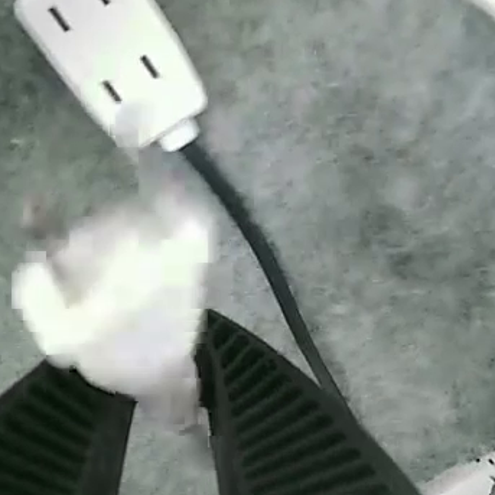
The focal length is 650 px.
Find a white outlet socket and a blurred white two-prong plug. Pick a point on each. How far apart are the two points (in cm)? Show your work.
White outlet socket: pixel (111, 42), depth ≈ 16.0 cm
Blurred white two-prong plug: pixel (114, 283), depth ≈ 10.5 cm
Gap across the image ≈ 5.5 cm
Depth gap = 16.0 − 10.5 = 5.5 cm
Total distance = √(gap across the image² + depth gap²) = √(5.5² + 5.5²) = 7.8 cm
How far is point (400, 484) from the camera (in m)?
0.084
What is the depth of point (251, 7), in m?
0.179
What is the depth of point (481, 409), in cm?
22.8
